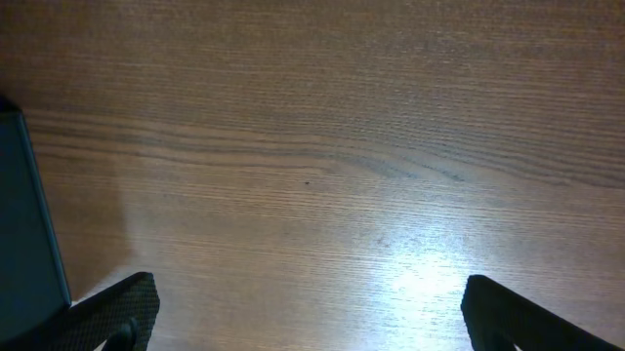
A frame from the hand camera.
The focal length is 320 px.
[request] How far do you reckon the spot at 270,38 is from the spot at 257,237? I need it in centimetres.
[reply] Around 15.1 centimetres, point to point.
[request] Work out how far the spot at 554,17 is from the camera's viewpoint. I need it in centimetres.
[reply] Roughly 19.6 centimetres.
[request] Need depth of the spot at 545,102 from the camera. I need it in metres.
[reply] 0.213 metres from the camera.
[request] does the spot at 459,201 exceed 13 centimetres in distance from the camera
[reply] yes
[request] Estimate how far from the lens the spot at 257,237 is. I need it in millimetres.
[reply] The depth is 258 millimetres.
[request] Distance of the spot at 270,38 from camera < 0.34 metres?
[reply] yes
